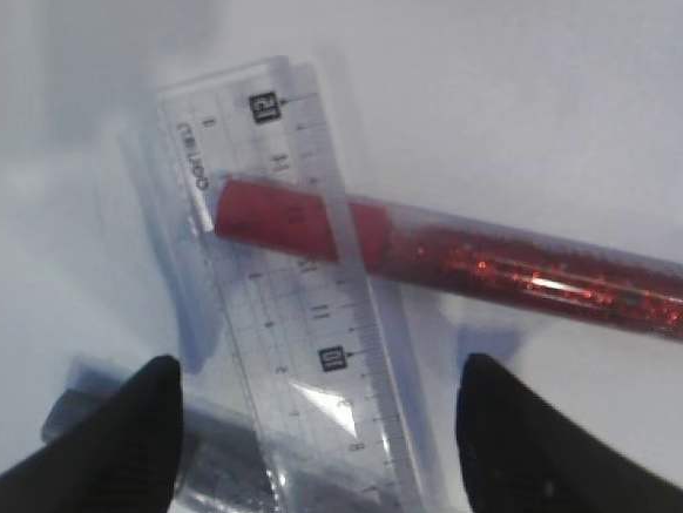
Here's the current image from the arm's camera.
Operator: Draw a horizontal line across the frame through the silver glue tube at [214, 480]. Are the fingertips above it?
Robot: Yes
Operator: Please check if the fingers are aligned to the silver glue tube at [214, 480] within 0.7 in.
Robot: No
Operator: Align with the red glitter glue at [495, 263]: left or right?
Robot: right
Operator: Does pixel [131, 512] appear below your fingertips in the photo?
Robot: Yes
